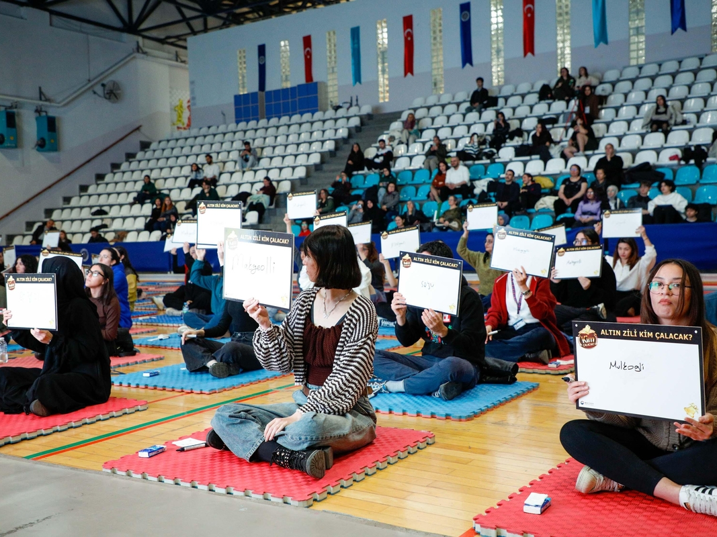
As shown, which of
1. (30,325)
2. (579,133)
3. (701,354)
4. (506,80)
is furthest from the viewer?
(506,80)

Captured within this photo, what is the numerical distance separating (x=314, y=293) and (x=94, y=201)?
18.7m

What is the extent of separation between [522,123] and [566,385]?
36.2ft

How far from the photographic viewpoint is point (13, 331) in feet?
21.6

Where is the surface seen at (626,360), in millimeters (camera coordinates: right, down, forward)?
(1051, 362, 2734)

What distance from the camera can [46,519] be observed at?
9.17ft

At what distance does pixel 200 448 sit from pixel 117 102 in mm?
21592

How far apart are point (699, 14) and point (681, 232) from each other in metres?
7.75

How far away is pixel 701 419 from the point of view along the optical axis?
2.59m

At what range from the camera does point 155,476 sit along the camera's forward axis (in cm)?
332

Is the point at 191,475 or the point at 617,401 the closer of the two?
the point at 617,401

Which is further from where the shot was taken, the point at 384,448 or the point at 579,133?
the point at 579,133

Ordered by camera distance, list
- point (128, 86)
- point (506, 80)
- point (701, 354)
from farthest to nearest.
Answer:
1. point (128, 86)
2. point (506, 80)
3. point (701, 354)

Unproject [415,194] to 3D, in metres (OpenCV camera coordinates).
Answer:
(1.19, -1.54, 14.51)

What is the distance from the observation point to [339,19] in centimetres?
2057

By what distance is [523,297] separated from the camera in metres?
6.08

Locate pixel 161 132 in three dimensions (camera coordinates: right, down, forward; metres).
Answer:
(-7.04, -4.87, 24.76)

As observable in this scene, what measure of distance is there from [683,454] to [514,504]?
70cm

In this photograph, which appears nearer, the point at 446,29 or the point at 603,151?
the point at 603,151

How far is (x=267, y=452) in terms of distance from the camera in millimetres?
3410

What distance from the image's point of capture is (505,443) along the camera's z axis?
3899 mm

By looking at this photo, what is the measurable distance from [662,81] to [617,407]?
13.7 m

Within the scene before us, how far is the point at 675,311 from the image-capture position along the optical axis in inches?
109
